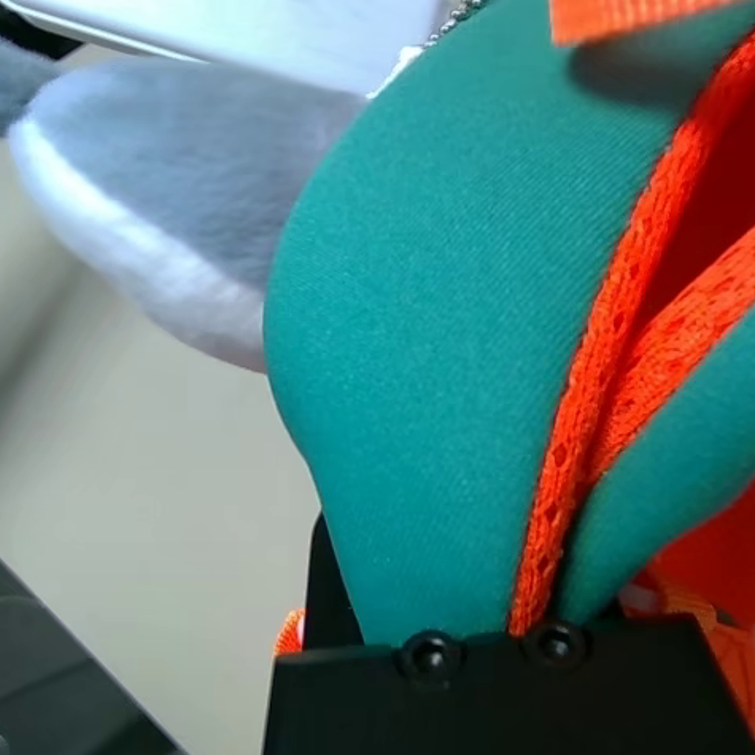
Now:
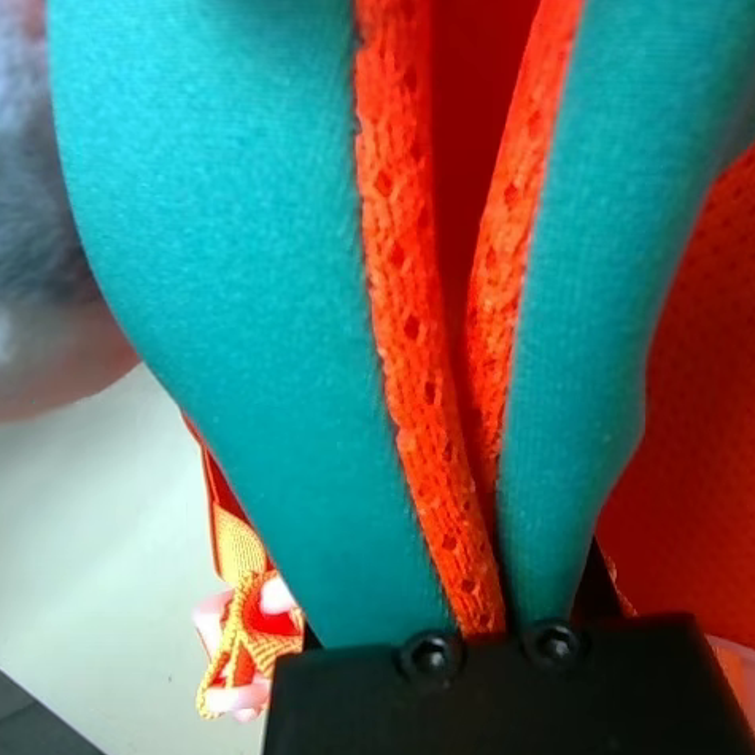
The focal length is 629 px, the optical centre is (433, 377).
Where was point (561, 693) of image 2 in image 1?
on the gripper
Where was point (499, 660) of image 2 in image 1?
on the gripper
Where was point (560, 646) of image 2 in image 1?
on the gripper
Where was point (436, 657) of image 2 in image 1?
on the gripper
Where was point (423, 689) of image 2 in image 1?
on the gripper
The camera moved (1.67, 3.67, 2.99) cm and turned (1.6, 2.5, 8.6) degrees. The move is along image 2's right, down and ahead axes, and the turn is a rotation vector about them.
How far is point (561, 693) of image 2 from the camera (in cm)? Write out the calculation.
Same point in image 1: it moves with the camera, so can't triangulate
Depth: about 6.7 cm
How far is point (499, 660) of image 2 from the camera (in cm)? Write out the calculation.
Same point in image 1: it moves with the camera, so can't triangulate
Depth: about 7.0 cm
